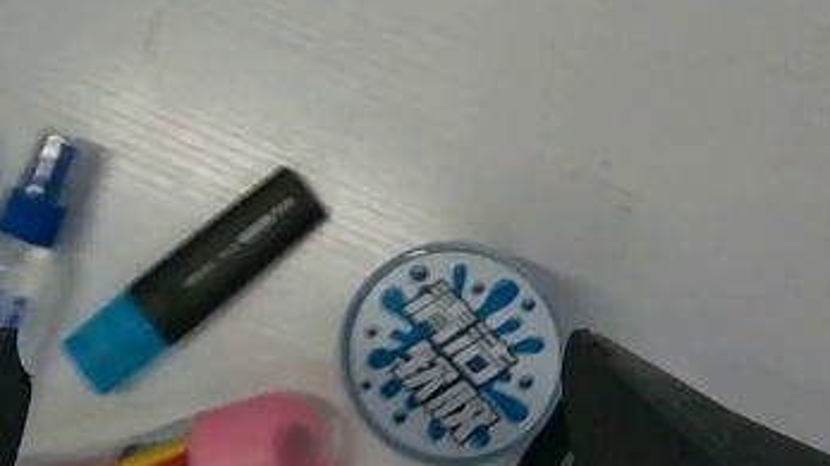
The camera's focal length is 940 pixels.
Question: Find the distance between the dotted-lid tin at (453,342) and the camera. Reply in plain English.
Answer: 262 millimetres or so.

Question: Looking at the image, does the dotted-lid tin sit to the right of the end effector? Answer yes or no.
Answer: Yes.

